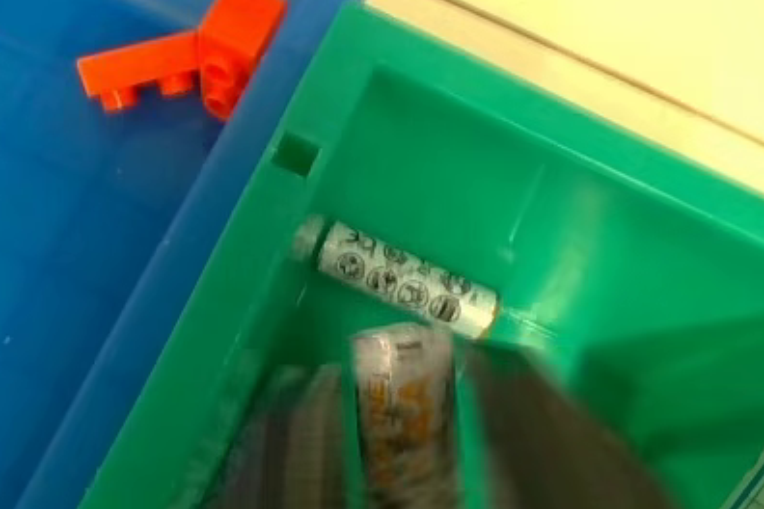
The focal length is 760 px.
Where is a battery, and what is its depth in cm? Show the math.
Pixel: (404, 278)
Opposite edges: (397, 304), (417, 258)
Apparent size = √((417 - 397)² + (304 - 258)²) = 50 px
Real size ≈ 1.3 cm
Depth = focal length × real size / apparent size = 760 × 1.3 / 50 = 19.8 cm
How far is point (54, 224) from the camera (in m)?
0.195
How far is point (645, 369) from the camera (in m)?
0.189
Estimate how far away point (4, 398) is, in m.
0.184
